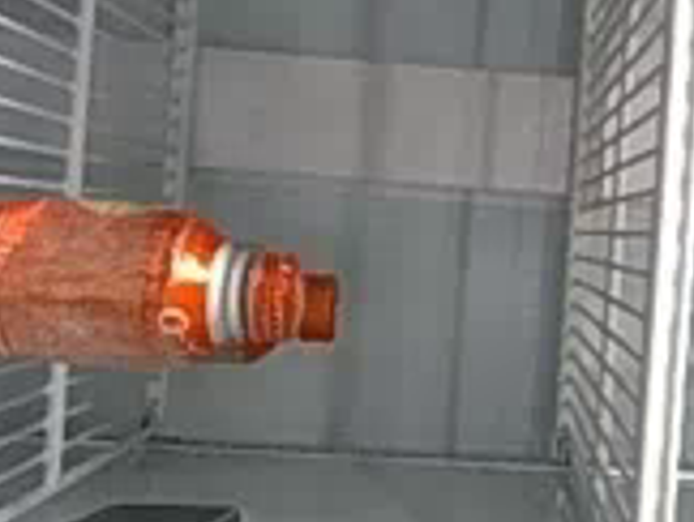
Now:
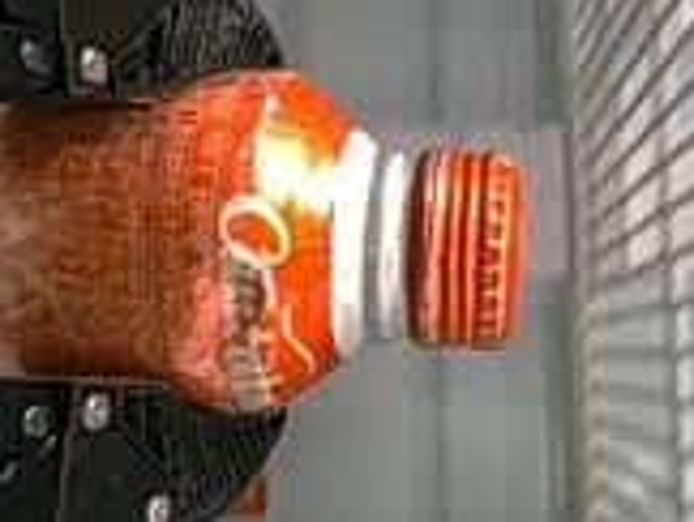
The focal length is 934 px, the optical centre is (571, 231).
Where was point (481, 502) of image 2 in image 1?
[486, 354]
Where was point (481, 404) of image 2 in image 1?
[497, 277]
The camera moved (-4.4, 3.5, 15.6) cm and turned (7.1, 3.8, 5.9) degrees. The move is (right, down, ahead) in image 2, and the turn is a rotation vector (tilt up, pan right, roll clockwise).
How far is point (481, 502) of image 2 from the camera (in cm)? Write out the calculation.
Same point in image 1: (486, 354)
Lens distortion: small
With the camera's turn undone = (486, 354) rotated by (-7.1, -3.8, -5.9) degrees = (440, 487)
Shift in x = 440 − 481 = -41 px
Pixels from centre = 440 − 571 = -131 px
Depth = (focal length × move right − pixels from centre × move ahead) ÷ shift = (934 × (-4.4) − (-131) × 15.6) ÷ (-41) = (-4109.6 − (-2043.6)) ÷ (-41) = -2066 ÷ (-41) = 50.4 cm
